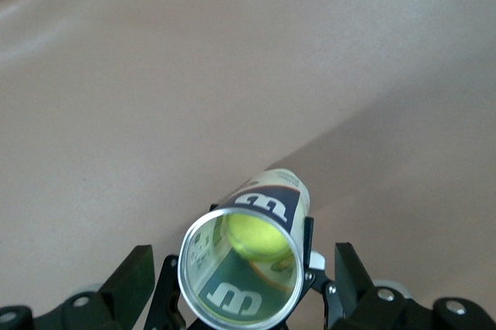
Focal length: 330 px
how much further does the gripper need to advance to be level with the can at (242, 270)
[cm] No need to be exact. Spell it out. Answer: Three centimetres.
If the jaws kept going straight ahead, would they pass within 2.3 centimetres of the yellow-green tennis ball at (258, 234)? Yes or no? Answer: Yes.
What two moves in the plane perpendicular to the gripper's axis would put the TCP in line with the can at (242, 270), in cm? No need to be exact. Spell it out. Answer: Zero centimetres to the left, three centimetres down.
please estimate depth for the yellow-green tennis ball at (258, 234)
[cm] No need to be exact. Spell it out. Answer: Twenty centimetres.
